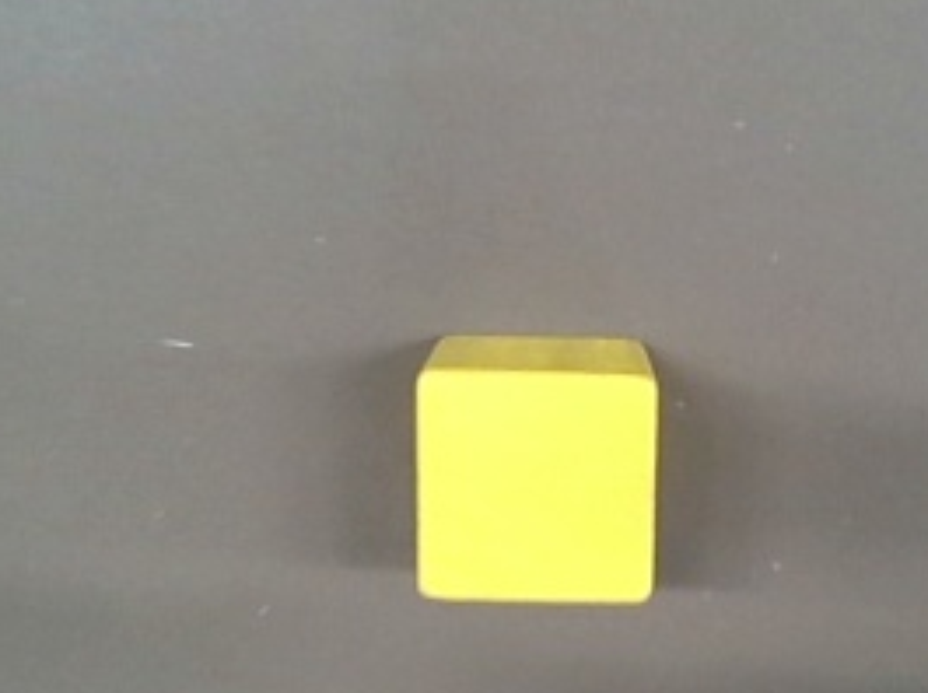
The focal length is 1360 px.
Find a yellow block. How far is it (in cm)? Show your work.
Position in the image: (541, 425)
Endpoints: (418, 469), (653, 469)
Span in pixels = 653 - 418 = 235 px
Real span ≈ 4.9 cm
Distance from the camera = focal length × real span / span in pixels = 1360 × 4.9 / 235 = 28.4 cm
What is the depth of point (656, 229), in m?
0.318
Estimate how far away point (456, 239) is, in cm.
31.9
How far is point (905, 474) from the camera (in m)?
0.328
